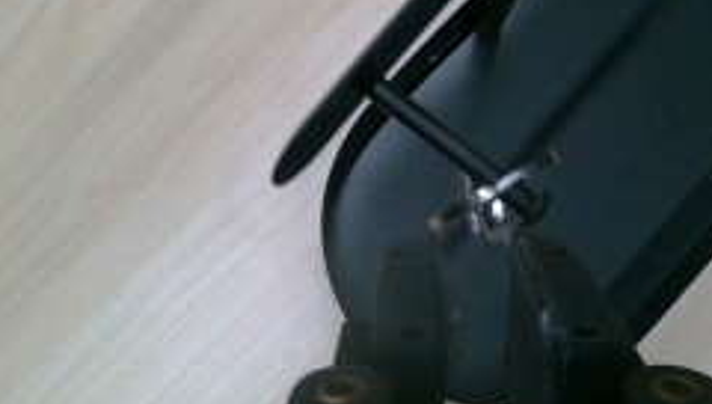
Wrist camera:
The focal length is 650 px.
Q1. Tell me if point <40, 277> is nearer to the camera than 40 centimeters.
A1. yes

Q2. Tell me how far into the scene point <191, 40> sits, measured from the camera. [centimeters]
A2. I'd say 31.8 centimeters.

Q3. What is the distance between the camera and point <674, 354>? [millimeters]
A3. That's 282 millimeters.

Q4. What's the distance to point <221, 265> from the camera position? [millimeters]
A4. Estimated at 303 millimeters.

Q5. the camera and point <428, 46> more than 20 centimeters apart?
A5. yes

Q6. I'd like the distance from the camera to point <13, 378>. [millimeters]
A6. I'd estimate 302 millimeters.

